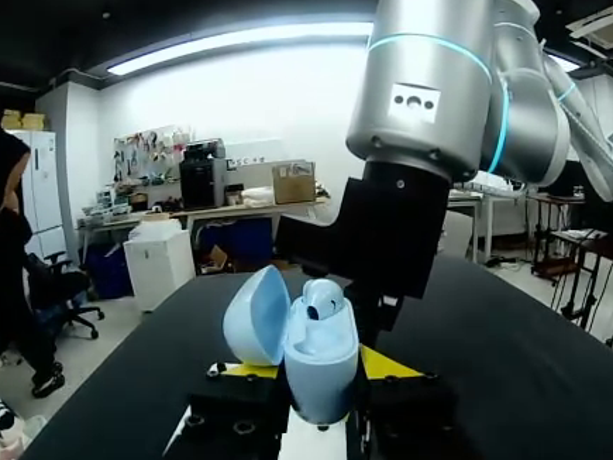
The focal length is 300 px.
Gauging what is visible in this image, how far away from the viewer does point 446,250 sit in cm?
270.7

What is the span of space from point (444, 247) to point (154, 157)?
334.7 centimetres

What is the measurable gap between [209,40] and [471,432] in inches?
127.36

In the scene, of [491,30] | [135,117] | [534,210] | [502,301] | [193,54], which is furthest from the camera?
[135,117]

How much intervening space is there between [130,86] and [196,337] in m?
3.918

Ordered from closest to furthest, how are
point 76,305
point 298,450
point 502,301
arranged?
point 298,450 → point 502,301 → point 76,305

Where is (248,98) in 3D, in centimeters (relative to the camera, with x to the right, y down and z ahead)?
(-64.5, -143.5, 298.6)

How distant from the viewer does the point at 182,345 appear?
0.391 metres

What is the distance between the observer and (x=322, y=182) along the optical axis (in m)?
3.063

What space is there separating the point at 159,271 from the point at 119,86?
2.767 m

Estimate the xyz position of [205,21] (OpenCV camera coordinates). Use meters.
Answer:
(-1.088, -2.147, 2.402)

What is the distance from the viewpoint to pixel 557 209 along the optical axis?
2.479 meters

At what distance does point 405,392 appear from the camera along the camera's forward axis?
0.073 m

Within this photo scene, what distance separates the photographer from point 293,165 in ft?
7.955

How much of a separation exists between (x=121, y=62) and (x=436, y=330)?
3604 mm

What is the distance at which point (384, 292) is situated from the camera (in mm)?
172

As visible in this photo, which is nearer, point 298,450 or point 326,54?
point 298,450

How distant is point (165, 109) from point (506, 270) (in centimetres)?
411.0

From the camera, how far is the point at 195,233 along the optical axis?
277.5 cm

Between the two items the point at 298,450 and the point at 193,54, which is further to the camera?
the point at 193,54

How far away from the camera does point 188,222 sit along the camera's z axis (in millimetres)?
2714

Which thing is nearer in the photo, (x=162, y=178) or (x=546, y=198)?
(x=546, y=198)

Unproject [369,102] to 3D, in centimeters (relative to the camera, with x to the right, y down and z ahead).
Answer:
(3.8, -7.9, 17.0)
